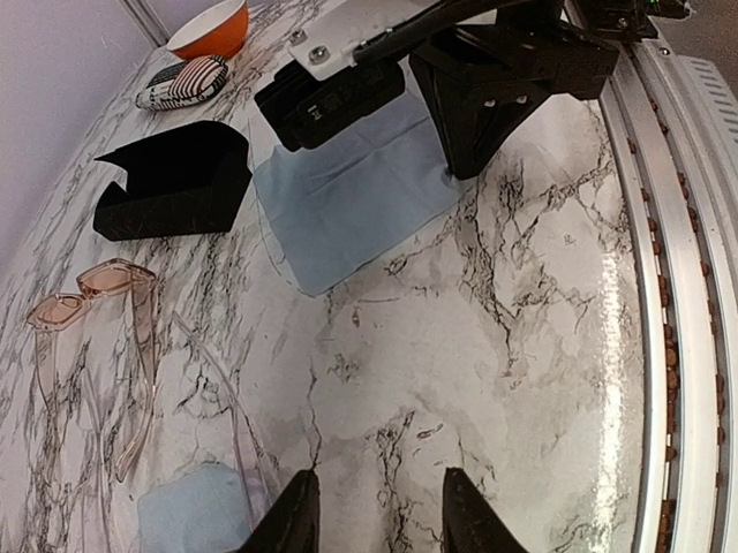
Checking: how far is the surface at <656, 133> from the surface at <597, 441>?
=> That's roughly 0.203 metres.
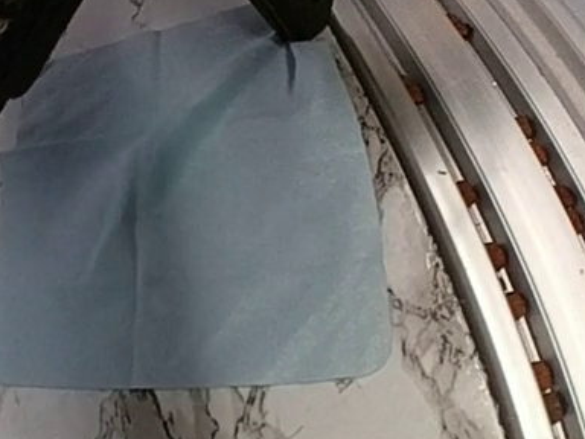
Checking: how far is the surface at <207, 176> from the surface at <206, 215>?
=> That's roughly 0.014 metres.
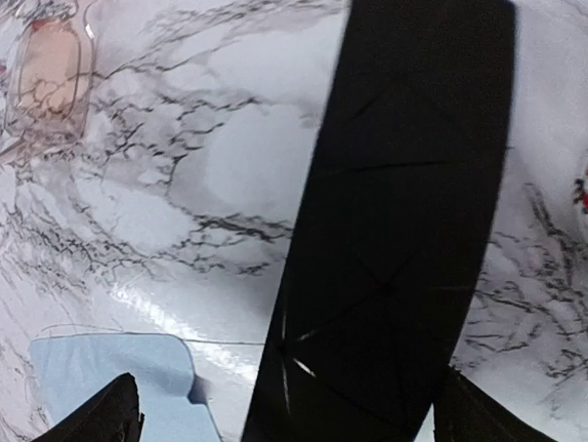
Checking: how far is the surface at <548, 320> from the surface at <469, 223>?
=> That's roughly 0.051 metres.
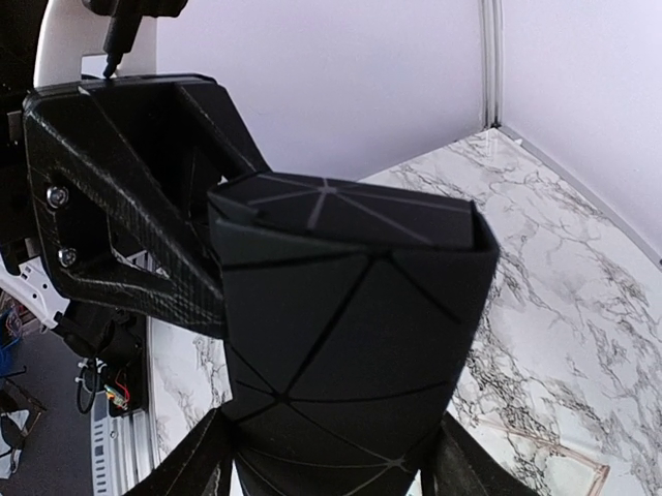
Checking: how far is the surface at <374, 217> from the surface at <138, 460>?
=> That's roughly 0.478 metres.
